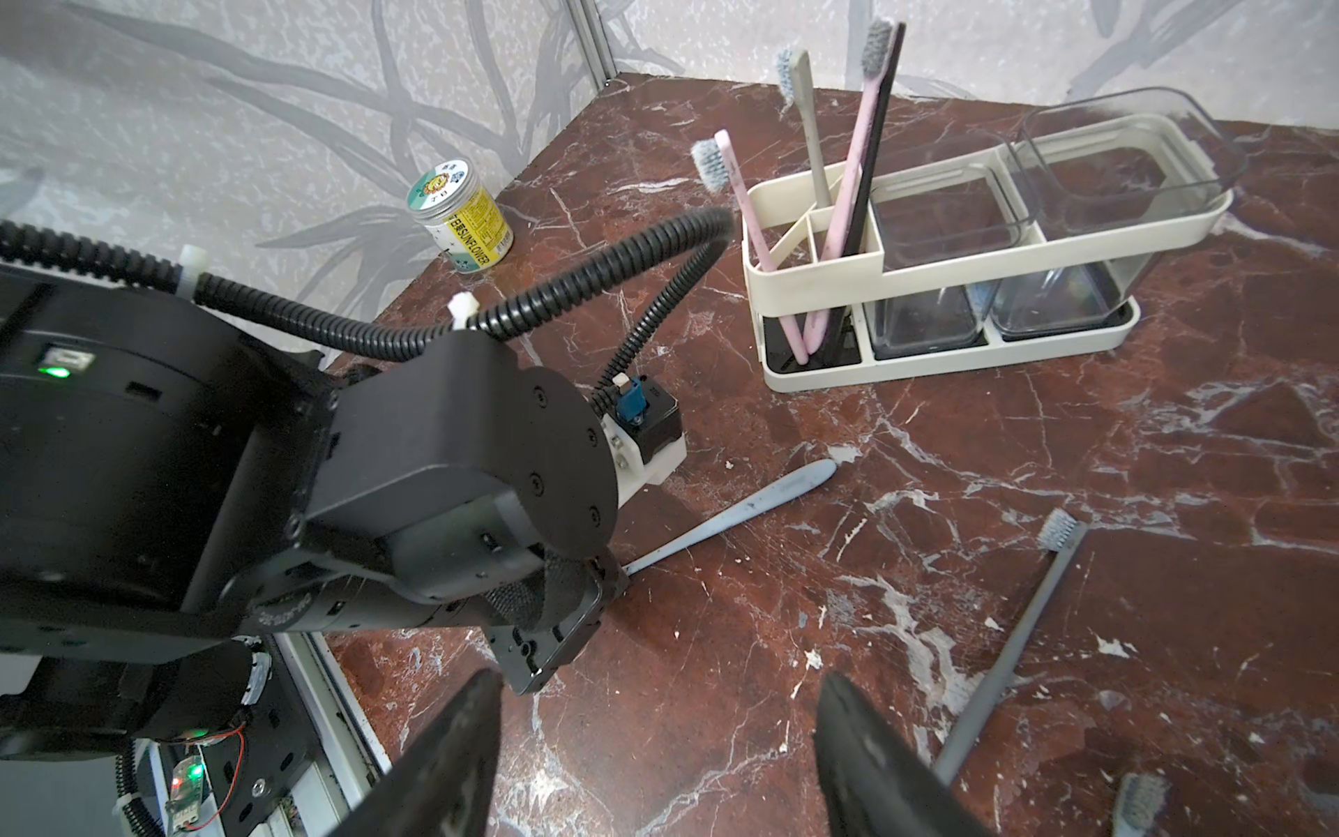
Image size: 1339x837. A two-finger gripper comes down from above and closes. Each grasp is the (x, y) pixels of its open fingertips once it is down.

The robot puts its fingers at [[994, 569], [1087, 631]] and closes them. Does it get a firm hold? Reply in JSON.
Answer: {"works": true}

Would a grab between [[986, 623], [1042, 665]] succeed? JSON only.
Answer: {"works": true}

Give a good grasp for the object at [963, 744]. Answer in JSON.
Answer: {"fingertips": [[985, 621], [1041, 668]]}

